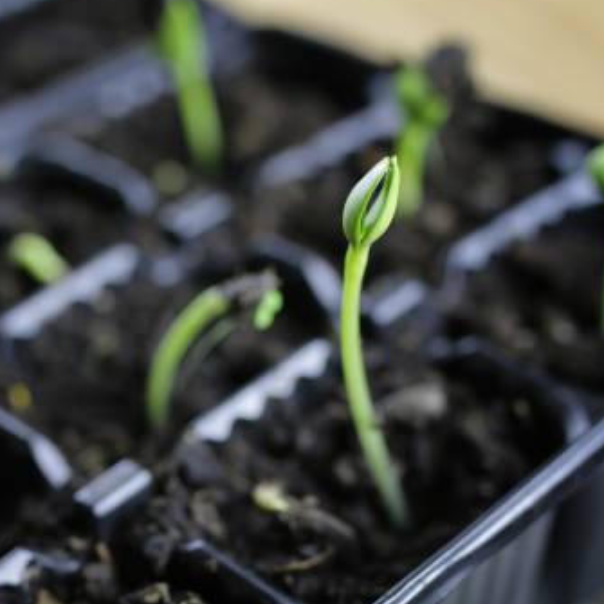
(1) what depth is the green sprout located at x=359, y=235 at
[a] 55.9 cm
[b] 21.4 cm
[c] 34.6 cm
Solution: b
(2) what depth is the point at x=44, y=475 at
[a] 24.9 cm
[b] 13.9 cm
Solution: a
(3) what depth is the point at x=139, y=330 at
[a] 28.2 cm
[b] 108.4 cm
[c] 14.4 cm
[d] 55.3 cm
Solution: a
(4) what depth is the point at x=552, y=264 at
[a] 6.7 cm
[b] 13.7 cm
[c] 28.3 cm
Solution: c
